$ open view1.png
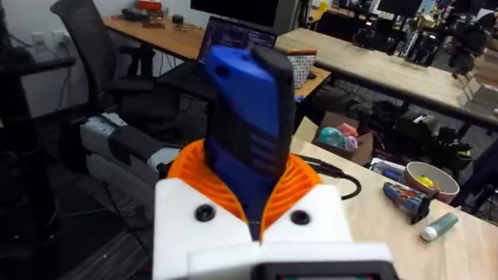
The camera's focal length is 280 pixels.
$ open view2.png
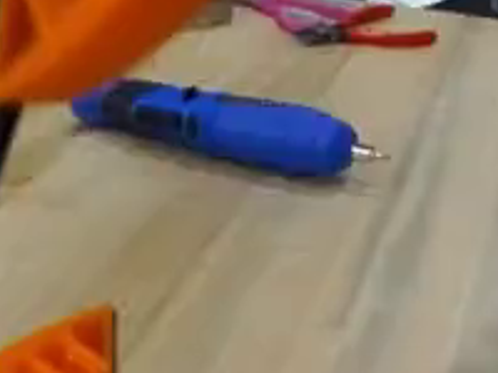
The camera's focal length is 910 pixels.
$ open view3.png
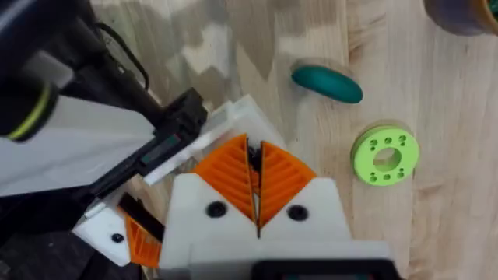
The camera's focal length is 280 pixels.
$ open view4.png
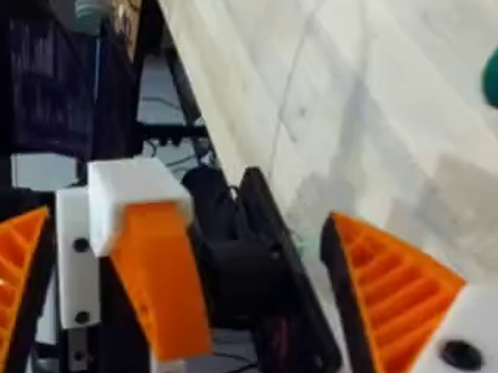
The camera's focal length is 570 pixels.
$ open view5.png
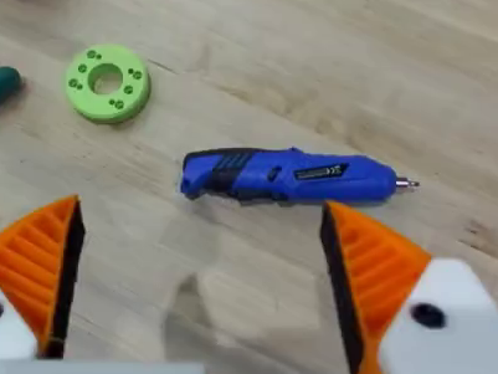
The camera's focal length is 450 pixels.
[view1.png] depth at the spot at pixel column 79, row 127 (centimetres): 47
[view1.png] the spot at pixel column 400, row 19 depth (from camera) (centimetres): 413
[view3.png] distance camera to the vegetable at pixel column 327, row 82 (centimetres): 33
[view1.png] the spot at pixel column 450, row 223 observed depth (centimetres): 69
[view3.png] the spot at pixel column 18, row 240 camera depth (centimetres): 152
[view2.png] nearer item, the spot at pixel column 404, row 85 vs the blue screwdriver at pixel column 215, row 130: blue screwdriver at pixel column 215, row 130
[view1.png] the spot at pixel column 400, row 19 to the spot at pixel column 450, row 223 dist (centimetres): 428
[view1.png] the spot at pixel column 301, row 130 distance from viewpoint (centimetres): 115
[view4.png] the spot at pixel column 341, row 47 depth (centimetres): 39
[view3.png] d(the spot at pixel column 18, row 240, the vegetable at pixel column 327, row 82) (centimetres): 189
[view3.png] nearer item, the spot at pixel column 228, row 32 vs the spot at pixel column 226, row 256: spot at pixel column 226, row 256
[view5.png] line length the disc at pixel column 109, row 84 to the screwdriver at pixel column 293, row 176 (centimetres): 23
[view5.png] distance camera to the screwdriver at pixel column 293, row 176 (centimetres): 43
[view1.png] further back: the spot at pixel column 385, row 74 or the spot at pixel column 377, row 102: spot at pixel column 377, row 102
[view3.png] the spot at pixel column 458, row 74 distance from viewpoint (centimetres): 36
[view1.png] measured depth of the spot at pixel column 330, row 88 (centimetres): 298
